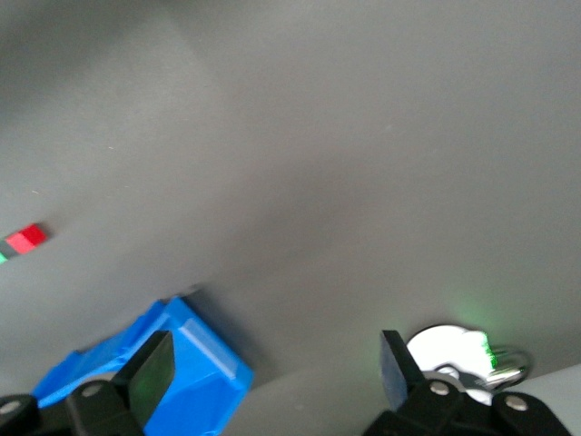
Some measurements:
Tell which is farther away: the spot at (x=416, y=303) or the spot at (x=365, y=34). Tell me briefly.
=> The spot at (x=416, y=303), it's more distant.
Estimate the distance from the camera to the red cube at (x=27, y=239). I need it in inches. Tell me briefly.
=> It's roughly 24.7 in from the lens.
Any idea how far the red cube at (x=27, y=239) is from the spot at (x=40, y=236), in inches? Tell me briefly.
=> It's about 1.3 in.
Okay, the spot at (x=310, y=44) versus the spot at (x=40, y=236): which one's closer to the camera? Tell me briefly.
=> The spot at (x=310, y=44) is closer.
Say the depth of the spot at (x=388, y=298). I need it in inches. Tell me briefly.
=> Roughly 27.7 in.
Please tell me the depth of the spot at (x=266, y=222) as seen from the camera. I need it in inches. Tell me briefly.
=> The spot at (x=266, y=222) sits about 25.0 in away.
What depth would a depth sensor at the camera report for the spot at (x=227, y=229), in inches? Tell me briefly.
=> The camera is 25.4 in from the spot at (x=227, y=229).
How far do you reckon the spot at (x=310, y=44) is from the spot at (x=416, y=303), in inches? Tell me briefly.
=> About 20.5 in apart.
